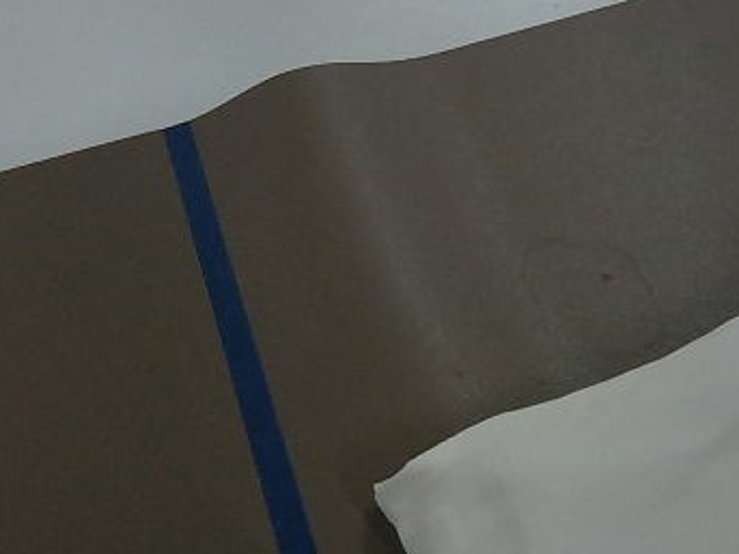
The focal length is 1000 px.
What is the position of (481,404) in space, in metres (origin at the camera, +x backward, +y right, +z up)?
(-0.308, 0.034, -0.039)

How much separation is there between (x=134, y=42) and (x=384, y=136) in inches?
9.50

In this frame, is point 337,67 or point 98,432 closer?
point 98,432

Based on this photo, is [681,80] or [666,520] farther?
[681,80]

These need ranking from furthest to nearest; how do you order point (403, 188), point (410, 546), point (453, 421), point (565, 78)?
point (565, 78) > point (403, 188) > point (453, 421) > point (410, 546)

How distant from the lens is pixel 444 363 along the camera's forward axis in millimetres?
316

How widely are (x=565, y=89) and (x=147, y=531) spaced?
0.704 feet

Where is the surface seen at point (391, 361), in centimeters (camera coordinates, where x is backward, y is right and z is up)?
(-31.8, 0.7, -2.6)

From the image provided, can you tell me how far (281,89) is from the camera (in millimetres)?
378

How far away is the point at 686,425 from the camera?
0.30 m

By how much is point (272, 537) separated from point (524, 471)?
0.07 metres

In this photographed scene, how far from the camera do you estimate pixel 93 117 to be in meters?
0.52

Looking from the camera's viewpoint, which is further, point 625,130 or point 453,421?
point 625,130

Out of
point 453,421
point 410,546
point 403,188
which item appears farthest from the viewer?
point 403,188

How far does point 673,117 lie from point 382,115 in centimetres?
10.8

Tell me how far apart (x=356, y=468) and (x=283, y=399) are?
0.106 feet

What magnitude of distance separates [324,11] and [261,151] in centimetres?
21.8

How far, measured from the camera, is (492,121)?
36.7 cm

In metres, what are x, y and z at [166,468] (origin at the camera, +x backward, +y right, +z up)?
(-0.304, -0.060, -0.057)

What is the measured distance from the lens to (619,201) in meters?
0.34

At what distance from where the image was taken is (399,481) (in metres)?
0.29

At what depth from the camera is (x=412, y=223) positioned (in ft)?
1.13

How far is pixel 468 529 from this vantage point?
284mm
